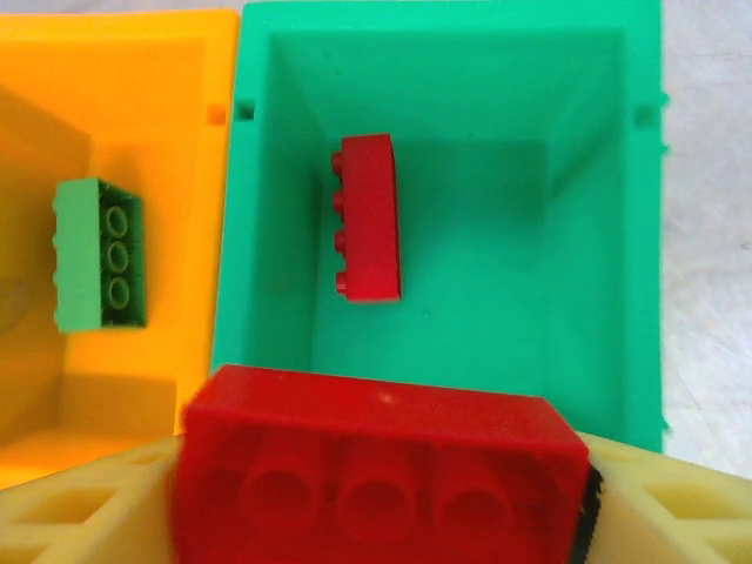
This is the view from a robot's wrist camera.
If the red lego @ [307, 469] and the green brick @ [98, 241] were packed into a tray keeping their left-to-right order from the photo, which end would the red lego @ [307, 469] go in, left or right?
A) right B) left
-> A) right
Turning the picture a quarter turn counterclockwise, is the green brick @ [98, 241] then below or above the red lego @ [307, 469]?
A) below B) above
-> A) below
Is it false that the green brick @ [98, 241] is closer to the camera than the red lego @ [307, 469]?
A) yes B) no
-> A) yes
